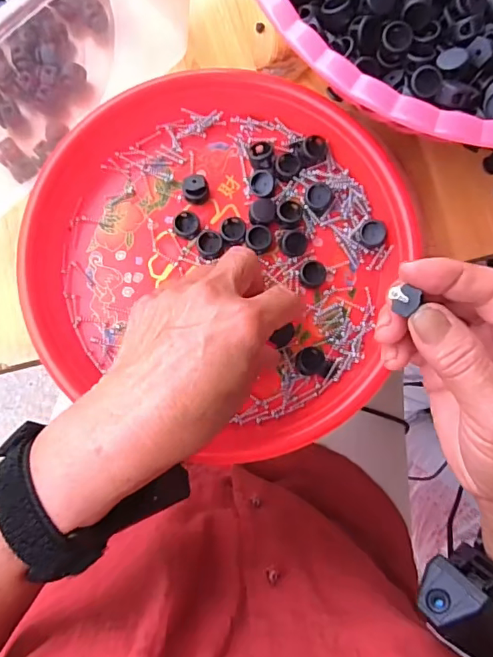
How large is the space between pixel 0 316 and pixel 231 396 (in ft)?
0.66

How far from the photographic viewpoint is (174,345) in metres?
0.23

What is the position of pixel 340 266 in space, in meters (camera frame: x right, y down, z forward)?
(0.062, -0.040, 0.325)

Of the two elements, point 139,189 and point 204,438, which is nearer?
point 204,438

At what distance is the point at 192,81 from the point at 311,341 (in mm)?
187

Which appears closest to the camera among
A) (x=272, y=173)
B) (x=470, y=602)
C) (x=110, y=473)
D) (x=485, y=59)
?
(x=110, y=473)

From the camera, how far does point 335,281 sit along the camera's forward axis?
32.5cm

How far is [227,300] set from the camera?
23.5 centimetres

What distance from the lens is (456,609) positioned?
24.0cm

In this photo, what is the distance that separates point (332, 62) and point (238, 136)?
3.87 inches

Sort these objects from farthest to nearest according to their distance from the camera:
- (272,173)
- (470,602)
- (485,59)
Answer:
(272,173) → (485,59) → (470,602)

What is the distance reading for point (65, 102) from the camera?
1.158 ft

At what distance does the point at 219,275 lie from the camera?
9.83 inches

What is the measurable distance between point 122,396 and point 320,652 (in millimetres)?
162

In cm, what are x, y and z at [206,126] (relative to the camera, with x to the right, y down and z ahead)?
(-2.7, -13.6, 33.5)

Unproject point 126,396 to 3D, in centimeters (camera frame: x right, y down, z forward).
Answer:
(-5.3, 3.0, 22.0)

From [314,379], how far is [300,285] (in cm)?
6.1

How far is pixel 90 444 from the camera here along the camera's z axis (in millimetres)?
212

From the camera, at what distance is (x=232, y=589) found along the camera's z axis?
11.30 inches

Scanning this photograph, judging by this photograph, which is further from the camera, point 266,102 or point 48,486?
point 266,102

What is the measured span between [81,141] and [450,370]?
254mm

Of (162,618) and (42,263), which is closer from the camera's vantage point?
(162,618)

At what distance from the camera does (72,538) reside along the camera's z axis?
21.2 cm
